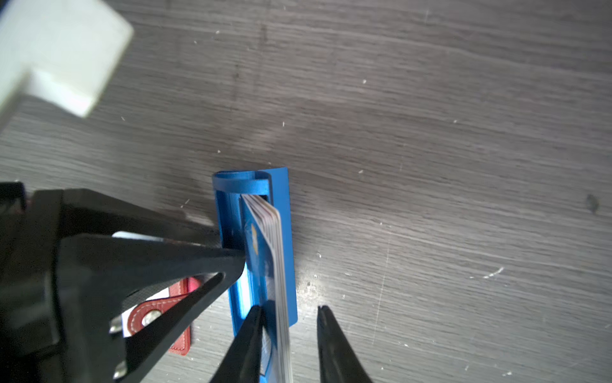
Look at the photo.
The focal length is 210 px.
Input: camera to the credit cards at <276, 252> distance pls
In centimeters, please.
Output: 8.0
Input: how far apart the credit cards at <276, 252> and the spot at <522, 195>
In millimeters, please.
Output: 143
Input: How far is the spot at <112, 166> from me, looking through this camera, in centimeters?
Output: 14.9
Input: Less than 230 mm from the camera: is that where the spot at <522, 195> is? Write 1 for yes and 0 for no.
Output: 1
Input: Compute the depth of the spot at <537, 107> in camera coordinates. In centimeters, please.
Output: 11.2
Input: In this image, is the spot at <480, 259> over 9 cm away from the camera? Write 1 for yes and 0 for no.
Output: 1
